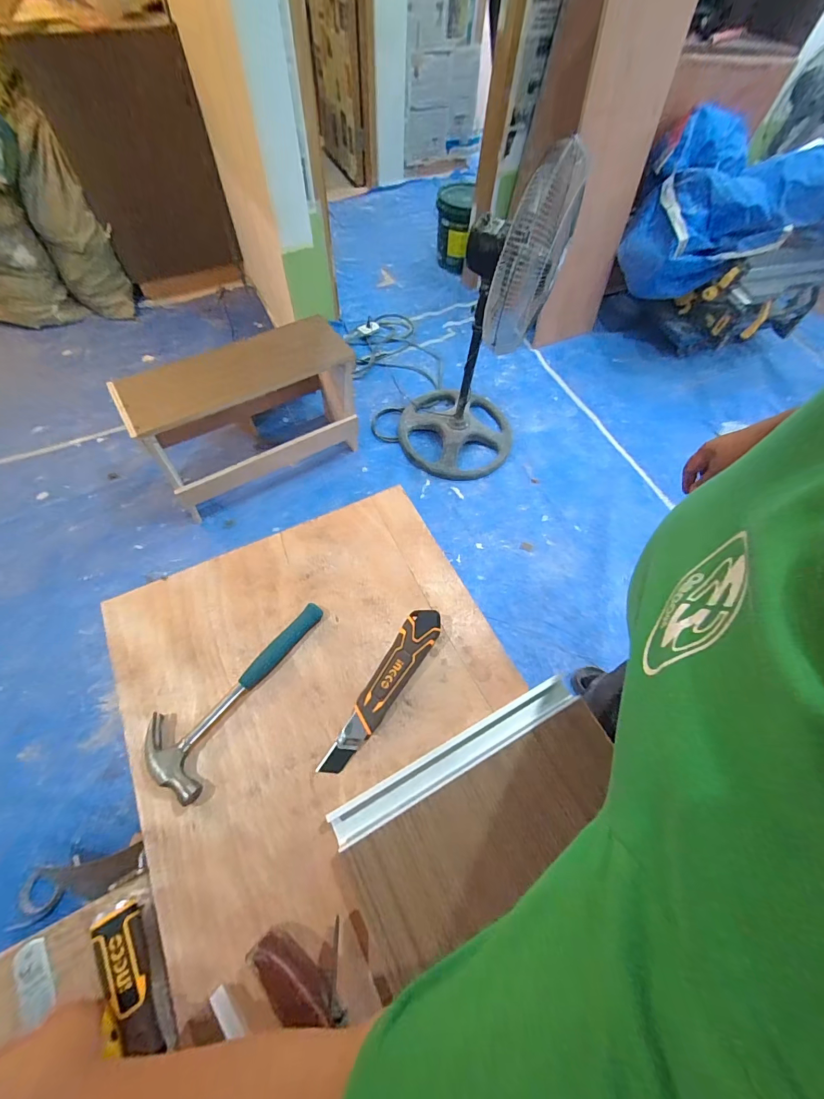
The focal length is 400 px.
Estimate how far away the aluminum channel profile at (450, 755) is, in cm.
46.9
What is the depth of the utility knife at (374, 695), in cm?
49.8
